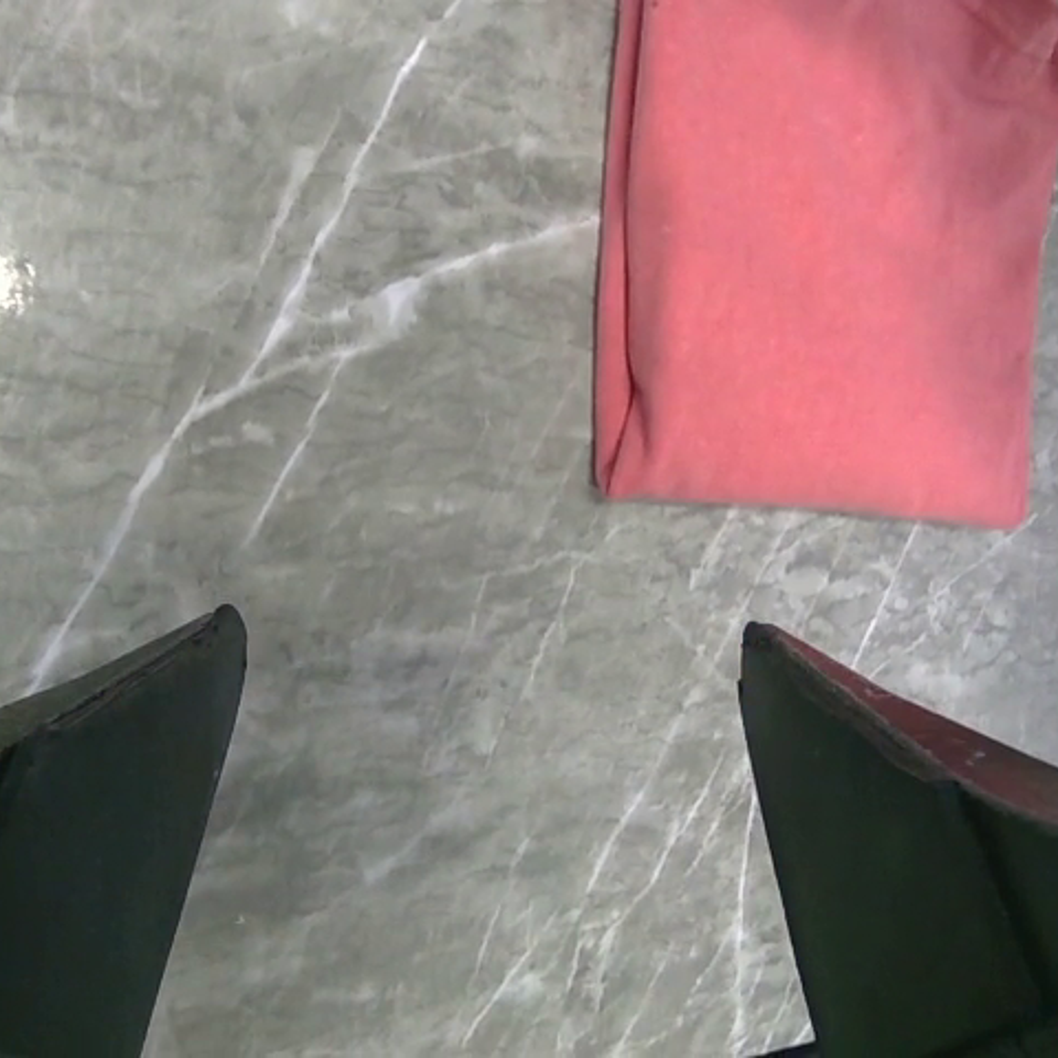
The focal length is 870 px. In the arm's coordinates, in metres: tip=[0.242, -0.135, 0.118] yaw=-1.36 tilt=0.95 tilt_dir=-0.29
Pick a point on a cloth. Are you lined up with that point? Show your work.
Cloth: at (832, 170)
Going straight down, the gripper lands at: (286, 569)
Offset right in the image ≈ 0.194 m
Offset up in the image ≈ 0.138 m
Image right, in the arm's axes = (cos(yaw), sin(yaw)) = (cos(-1.36), sin(-1.36)) = (0.209, -0.978)
Image up, in the arm's axes = (-sin(yaw), cos(yaw)) = (0.978, 0.209)
Move = offset right × image right + offset up × image up = 0.194 × (0.209, -0.978) + 0.138 × (0.978, 0.209) = (0.176, -0.161) m
New position = tip + move = (0.242, -0.135) + (0.176, -0.161) = (0.418, -0.296) m
Distance to move = √(0.176² + (-0.161)²) = 0.239 m
Lined up (within 0.02 m)? 0.239 ≥ 0.02, so no
